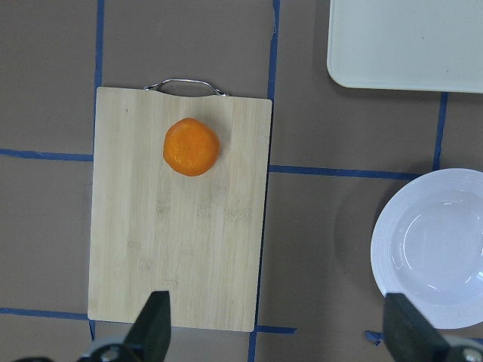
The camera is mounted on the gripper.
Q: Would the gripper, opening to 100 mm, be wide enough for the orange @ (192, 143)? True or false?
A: True.
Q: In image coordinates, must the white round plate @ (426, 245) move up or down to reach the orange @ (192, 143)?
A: Up.
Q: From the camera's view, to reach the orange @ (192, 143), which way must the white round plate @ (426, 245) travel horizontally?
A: Left.
